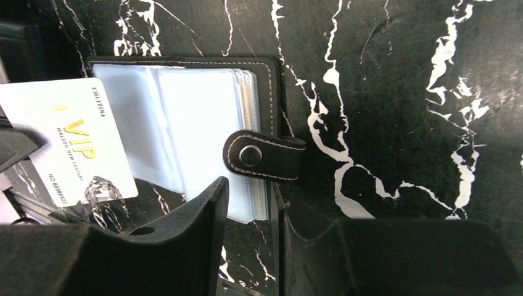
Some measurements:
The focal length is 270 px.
Question: width check, the leather at 277,168 vs 0.04 m: is it wider
Options: Yes | No
Answer: No

Question: Next, the distance between the leather at 277,168 and the card holder at 160,100.
Options: 0.03 m | 0.05 m | 0.01 m | 0.09 m
Answer: 0.09 m

Question: Which is at less depth: the card holder at 160,100 or the leather at 277,168?
Options: the leather | the card holder
Answer: the leather

Question: What's the end-to-end length of the leather at 277,168?
Options: 0.02 m | 0.04 m
Answer: 0.04 m

